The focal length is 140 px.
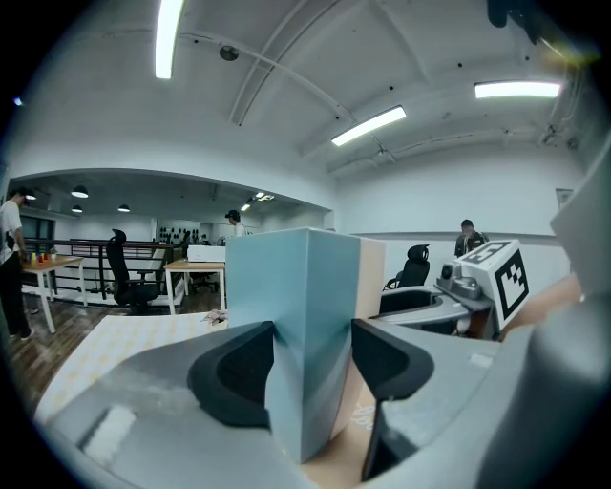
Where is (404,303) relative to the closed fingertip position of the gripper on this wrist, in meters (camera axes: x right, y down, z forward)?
(0.123, 0.023, 0.065)

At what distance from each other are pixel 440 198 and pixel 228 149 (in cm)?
383.1

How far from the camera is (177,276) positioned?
7.692ft

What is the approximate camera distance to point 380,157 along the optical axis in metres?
2.533

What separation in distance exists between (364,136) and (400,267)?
269.0 centimetres

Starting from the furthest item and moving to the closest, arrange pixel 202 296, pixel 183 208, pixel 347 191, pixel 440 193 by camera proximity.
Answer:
1. pixel 183 208
2. pixel 347 191
3. pixel 202 296
4. pixel 440 193

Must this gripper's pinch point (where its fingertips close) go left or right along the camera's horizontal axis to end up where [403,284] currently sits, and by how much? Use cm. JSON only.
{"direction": "right", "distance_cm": 89.1}

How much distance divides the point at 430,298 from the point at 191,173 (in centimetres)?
290.1

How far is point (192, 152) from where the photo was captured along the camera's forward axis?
169.8 cm

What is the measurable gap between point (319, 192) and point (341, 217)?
0.850m

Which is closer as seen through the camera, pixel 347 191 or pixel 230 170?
pixel 230 170

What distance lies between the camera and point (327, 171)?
11.490 feet

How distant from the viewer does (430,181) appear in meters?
2.046

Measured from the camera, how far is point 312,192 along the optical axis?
3.259 m

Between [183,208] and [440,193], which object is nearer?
[440,193]

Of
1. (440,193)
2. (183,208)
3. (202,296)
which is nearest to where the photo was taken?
(440,193)

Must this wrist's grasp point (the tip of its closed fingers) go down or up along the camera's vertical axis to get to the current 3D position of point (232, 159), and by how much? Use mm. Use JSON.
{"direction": "up", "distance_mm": 1634}

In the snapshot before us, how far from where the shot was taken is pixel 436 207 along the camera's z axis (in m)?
2.002

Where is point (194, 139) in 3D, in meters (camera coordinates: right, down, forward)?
(-1.947, -1.826, 1.671)

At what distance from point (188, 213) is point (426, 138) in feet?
23.624

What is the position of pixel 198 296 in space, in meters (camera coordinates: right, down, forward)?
(-2.169, 0.920, 2.290)

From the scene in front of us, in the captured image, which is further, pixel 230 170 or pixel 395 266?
pixel 395 266

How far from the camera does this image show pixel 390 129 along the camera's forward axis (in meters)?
1.935

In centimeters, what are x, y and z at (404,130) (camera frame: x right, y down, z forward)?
(166.8, -212.0, 186.6)

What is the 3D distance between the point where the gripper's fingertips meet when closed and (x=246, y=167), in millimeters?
2937

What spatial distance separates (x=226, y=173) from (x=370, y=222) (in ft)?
9.840

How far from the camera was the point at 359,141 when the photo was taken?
2468 millimetres
